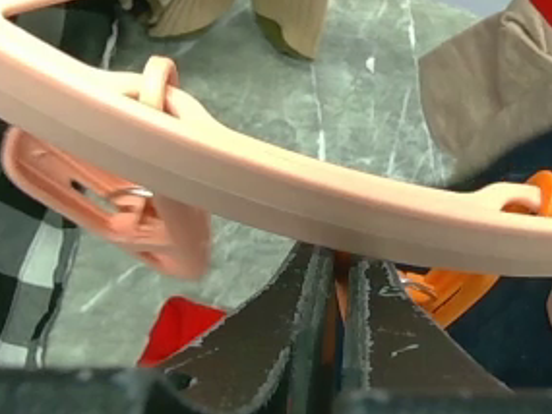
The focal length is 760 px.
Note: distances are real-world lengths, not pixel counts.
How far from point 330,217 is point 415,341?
2.8cm

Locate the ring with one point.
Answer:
(343, 200)

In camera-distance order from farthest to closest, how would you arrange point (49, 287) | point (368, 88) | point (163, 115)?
point (368, 88)
point (49, 287)
point (163, 115)

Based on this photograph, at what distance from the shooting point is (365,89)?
64.4cm

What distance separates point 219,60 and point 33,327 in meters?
0.247

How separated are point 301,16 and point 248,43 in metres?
0.063

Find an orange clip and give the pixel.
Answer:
(440, 291)

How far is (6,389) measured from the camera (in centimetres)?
3.7

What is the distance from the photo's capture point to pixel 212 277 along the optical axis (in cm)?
55.1

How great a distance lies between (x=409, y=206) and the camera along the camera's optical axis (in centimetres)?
11.0

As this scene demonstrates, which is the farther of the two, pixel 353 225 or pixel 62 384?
pixel 353 225

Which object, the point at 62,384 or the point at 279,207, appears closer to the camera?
the point at 62,384

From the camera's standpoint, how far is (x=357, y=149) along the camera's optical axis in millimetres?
621

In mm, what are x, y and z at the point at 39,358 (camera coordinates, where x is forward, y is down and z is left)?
(500, 93, 145)

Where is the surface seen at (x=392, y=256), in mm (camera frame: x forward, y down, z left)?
(120, 8, -18)

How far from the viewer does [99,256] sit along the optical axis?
0.537 meters

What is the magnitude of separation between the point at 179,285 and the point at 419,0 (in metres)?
0.355

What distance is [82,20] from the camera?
56.7 cm

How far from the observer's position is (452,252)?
0.117 metres
